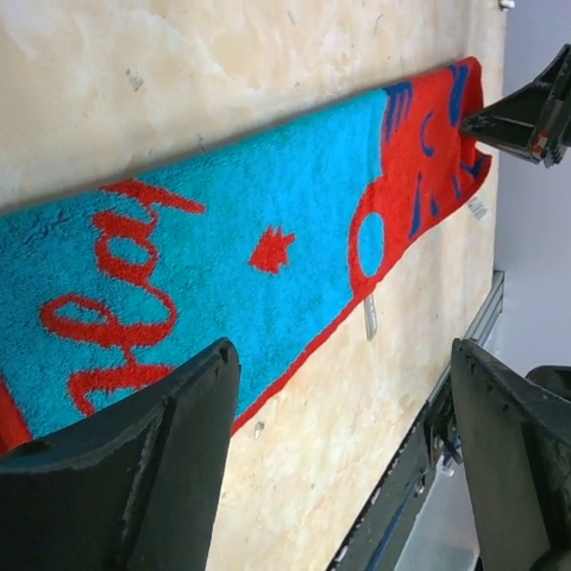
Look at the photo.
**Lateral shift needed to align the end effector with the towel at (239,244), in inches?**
left: 1.8 inches

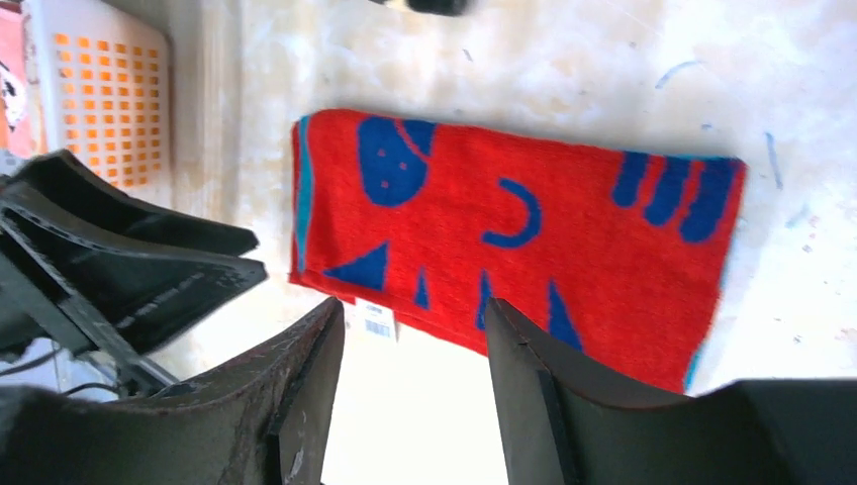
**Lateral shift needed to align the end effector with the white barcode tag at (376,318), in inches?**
left: 1.3 inches

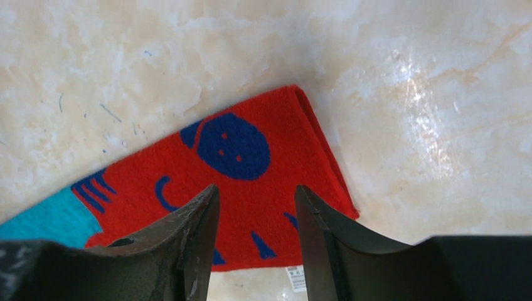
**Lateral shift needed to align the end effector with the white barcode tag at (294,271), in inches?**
right: 1.1 inches

